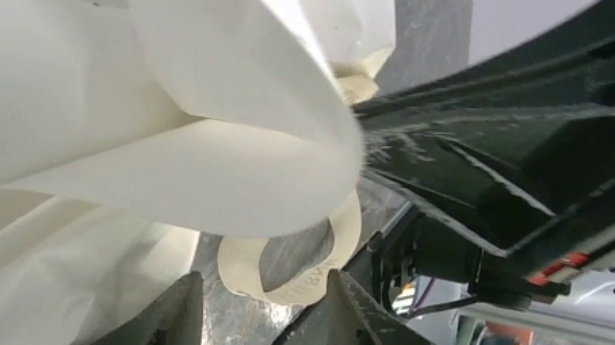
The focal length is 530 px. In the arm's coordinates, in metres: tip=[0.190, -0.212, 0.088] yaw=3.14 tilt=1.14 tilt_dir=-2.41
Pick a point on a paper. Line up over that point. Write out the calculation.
Paper: pixel (61, 87)
Going straight down, the gripper lands at: (123, 255)
Error right in the picture ≈ -0.009 m
Error up in the picture ≈ 0.056 m
Picture right, in the arm's axes = (cos(yaw), sin(yaw)) = (cos(3.14), sin(3.14)) = (-1.000, 0.002)
Picture up, in the arm's axes = (-sin(yaw), cos(yaw)) = (-0.002, -1.000)
Move = error right × picture right + error up × picture up = -0.009 × (-1.000, 0.002) + 0.056 × (-0.002, -1.000) = (0.009, -0.056) m
Goal = tip + move = (0.190, -0.212) + (0.009, -0.056) = (0.199, -0.268) m
Distance to move = √(0.009² + (-0.056)²) = 0.057 m
Lined up already (within 0.02 m)? 0.057 ≥ 0.02, so no
